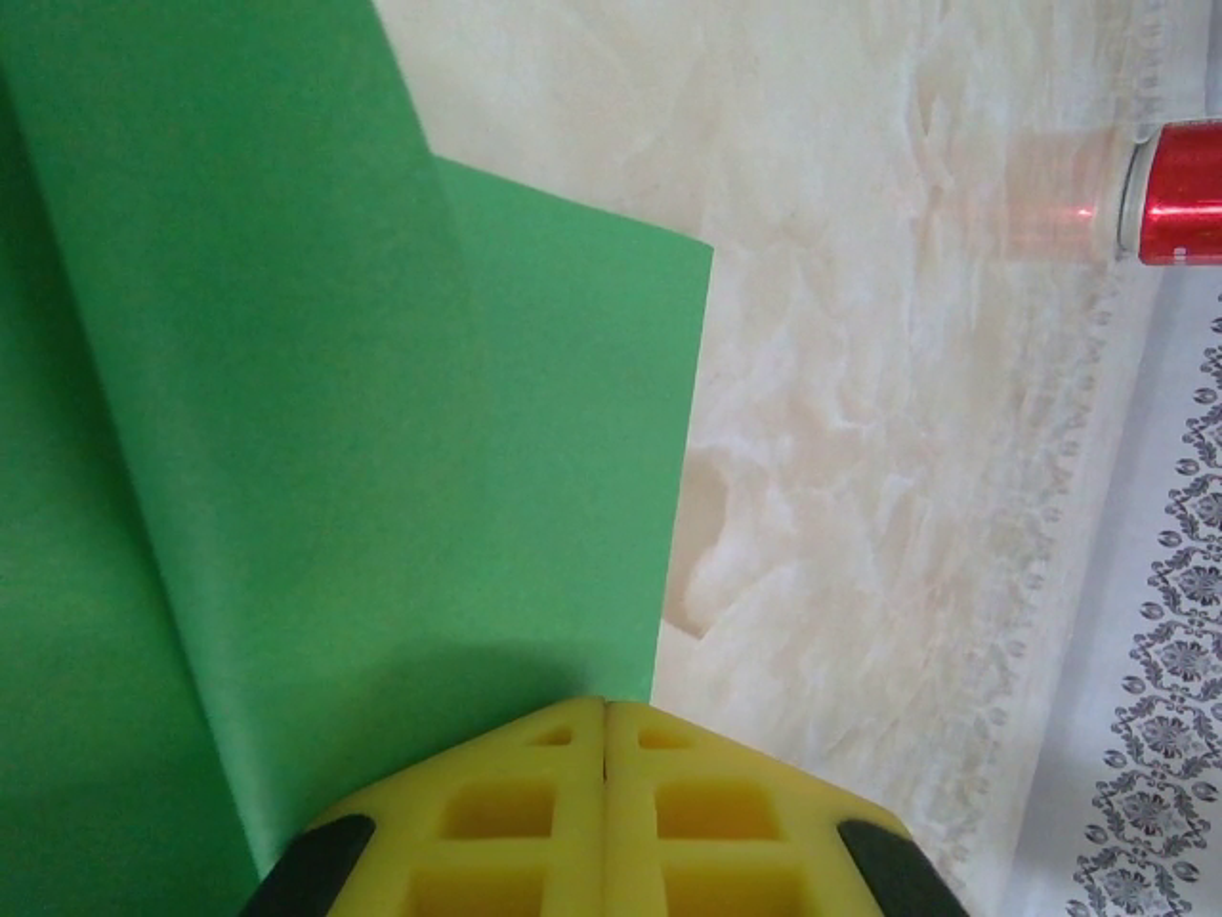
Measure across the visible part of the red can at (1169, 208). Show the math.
True size ≈ 6.4 cm
Opposite edges: (1169, 125), (1169, 264)
Size in the image = 264 − 125 = 139 px
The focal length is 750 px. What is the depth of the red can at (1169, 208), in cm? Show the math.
Distance = focal length × true size ÷ size in the image = 750 × 6.4 ÷ 139 = 34.5 cm
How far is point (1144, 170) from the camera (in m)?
0.346
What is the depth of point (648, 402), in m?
0.094
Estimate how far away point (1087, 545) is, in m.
0.531
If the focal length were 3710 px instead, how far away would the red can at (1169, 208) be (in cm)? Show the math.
Distance = focal length × true size ÷ size in the image = 3710 × 6.4 ÷ 139 = 170.8 cm
